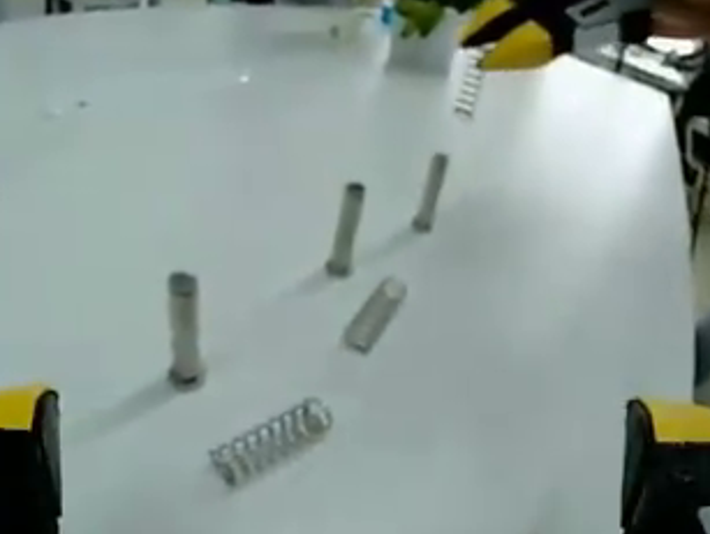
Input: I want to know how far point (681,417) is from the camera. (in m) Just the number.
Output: 0.091
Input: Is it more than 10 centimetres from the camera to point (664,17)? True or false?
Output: True.
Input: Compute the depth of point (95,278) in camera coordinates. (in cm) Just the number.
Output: 24.8
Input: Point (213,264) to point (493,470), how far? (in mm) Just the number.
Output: 189
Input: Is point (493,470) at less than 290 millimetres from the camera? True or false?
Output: True.
